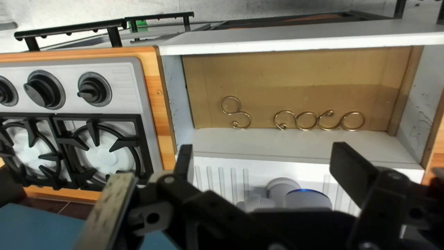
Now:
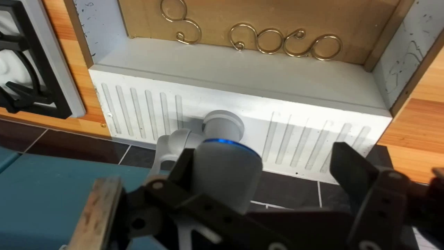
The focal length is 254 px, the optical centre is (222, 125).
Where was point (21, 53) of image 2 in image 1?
[133, 148]
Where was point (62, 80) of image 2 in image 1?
[155, 165]
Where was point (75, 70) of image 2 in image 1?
[164, 157]
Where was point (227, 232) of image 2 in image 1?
on the gripper
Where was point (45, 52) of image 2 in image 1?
[146, 146]
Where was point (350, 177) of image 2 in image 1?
on the gripper
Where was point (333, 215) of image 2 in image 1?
on the gripper
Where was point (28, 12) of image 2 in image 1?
[140, 121]
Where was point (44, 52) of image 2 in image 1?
[146, 146]
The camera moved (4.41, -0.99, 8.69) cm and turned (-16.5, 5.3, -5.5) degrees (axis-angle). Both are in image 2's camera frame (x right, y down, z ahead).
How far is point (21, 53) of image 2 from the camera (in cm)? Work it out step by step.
In image 1: (133, 148)
Lens distortion: small
Corrected for the turn = (133, 148) rotated by (16.5, -5.3, 5.5) degrees = (105, 63)
Shift in x = 105 - 21 = 84 px
Pixels from centre = 105 - 222 = -117 px
Depth = (focal length · move right - pixels from centre · move ahead) / shift = (254 · 4.41 - (-117) · 8.69) / 84 = (1120.14 - (-1016.73)) / 84 = 2136.87 / 84 = 25.4 cm
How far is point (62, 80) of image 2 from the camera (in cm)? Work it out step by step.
In image 1: (155, 165)
Lens distortion: small
Corrected for the turn = (155, 165) rotated by (16.5, -5.3, 5.5) degrees = (129, 83)
Shift in x = 129 - 62 = 67 px
Pixels from centre = 129 - 222 = -93 px
Depth = (focal length · move right - pixels from centre · move ahead) / shift = (254 · 4.41 - (-93) · 8.69) / 67 = (1120.14 - (-808.17)) / 67 = 1928.31 / 67 = 28.8 cm
